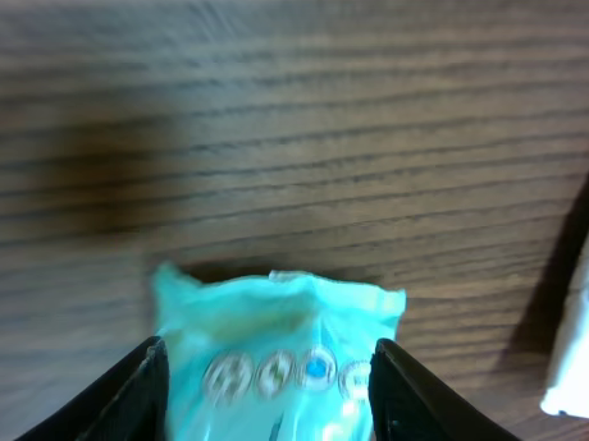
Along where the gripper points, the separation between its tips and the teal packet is 2.1cm.
